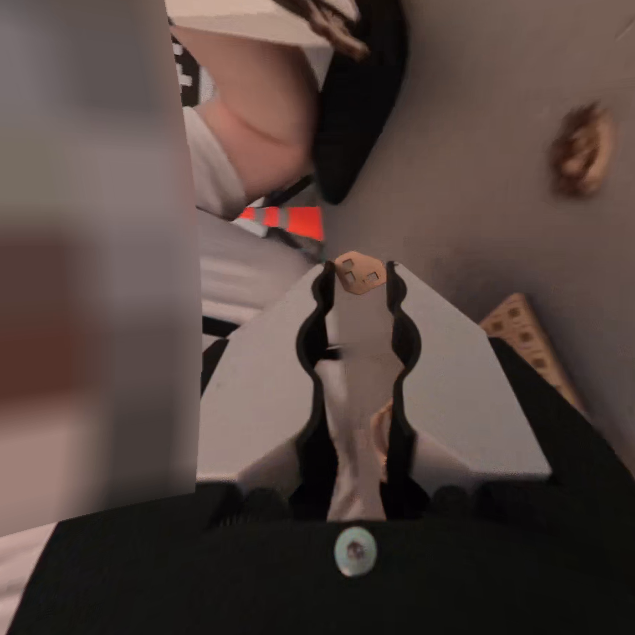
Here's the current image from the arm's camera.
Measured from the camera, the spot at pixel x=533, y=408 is 7.2 cm away.
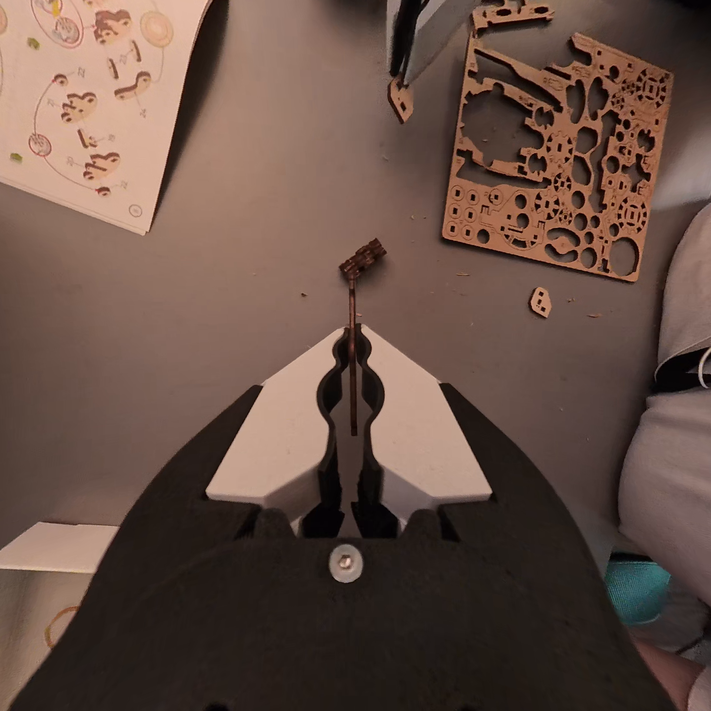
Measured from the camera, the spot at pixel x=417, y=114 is 20.0 cm away.
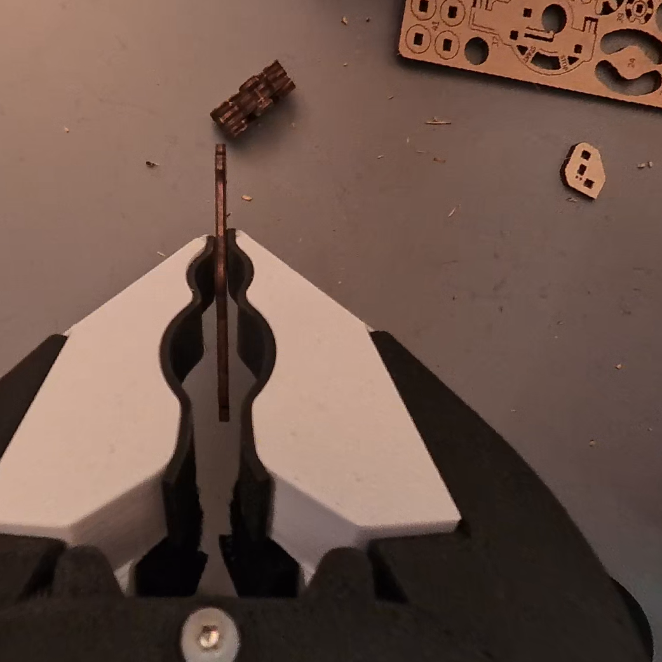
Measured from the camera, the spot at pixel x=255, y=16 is 17.8 cm away.
